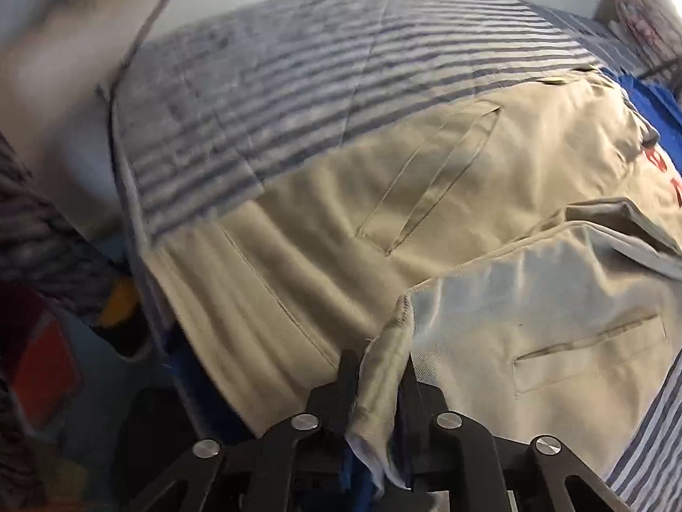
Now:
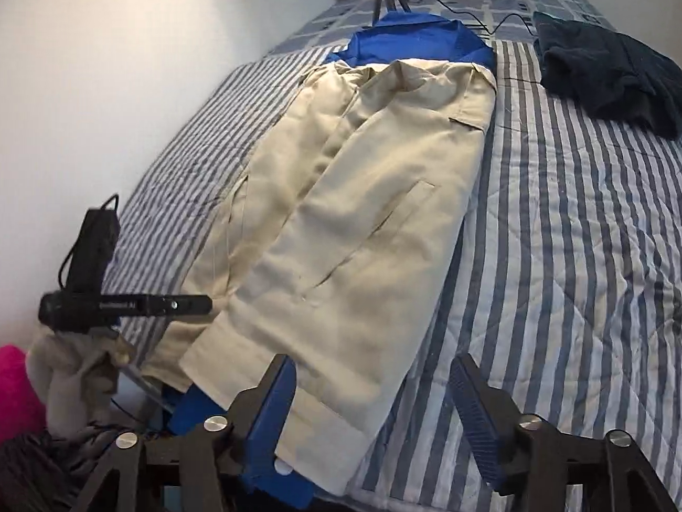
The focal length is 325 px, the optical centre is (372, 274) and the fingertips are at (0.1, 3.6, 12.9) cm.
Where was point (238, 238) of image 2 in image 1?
[451, 179]
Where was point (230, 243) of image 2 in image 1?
[439, 175]
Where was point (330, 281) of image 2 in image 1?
[545, 361]
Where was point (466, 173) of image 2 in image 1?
[679, 344]
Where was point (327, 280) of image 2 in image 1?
[543, 356]
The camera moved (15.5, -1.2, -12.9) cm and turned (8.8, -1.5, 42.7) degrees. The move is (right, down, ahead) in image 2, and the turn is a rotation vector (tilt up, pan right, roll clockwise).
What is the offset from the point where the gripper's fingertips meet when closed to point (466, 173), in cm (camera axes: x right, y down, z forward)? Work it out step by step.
Same point in image 1: (679, 344)
Lens distortion: too large to triangulate
Estimated depth ≈ 31.2 cm
Right of the camera ≈ 9.7 cm
Down from the camera ≈ -10.4 cm
Offset = (right, down, depth) - fingertips = (9.7, -10.4, 31.2) - (0.1, 3.6, 12.9) = (9.6, -14.0, 18.3) cm
Between the fingers? no
